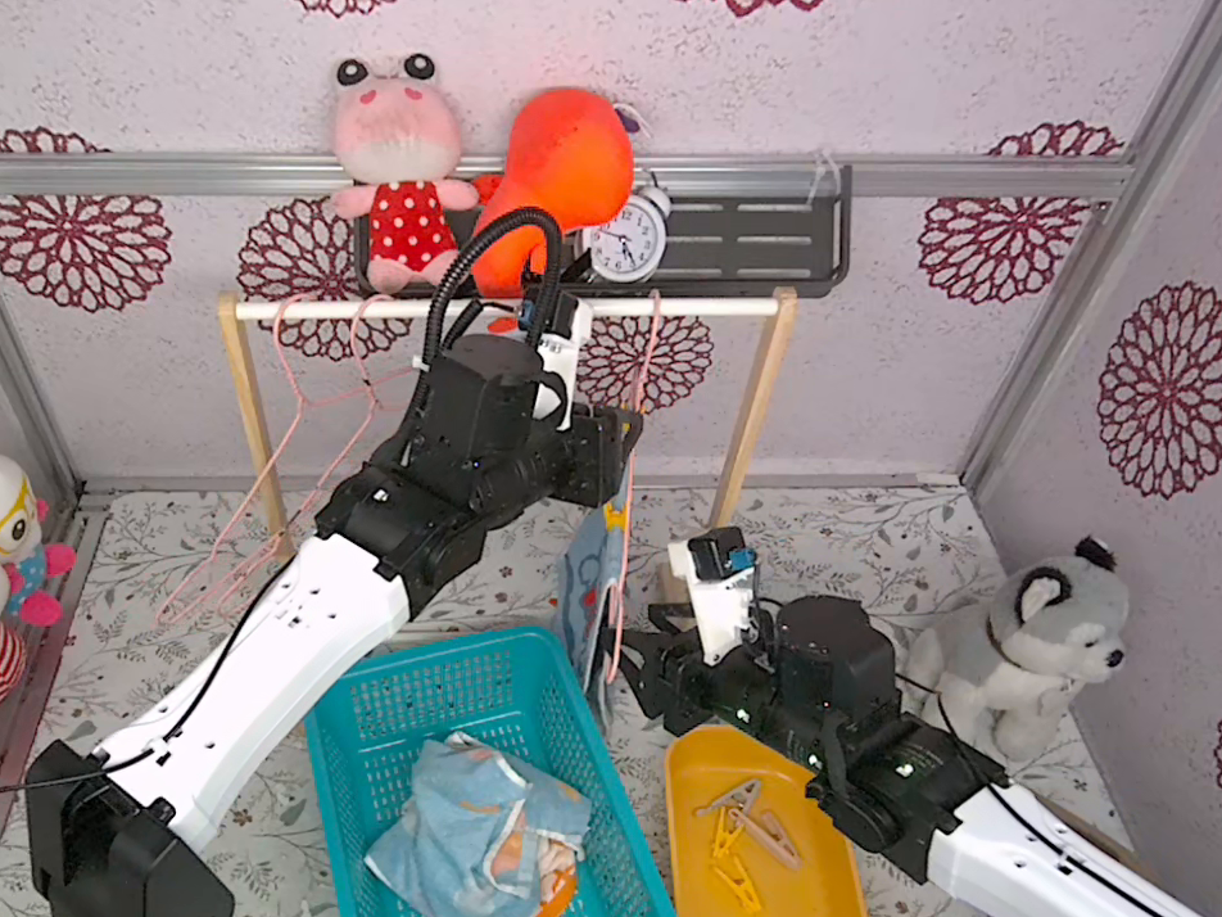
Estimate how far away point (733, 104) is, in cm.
91.7
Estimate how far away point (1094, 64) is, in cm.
88.7
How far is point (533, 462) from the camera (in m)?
0.638
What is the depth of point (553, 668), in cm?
94.7
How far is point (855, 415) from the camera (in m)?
1.208
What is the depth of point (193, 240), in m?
1.017
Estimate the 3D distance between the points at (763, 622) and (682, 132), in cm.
52.0
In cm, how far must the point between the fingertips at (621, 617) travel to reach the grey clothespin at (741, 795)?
29.9
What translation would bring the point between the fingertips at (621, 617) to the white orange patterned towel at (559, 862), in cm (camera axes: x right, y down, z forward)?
-4.0, 23.4, 12.7
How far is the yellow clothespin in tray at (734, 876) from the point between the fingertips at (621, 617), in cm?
30.6
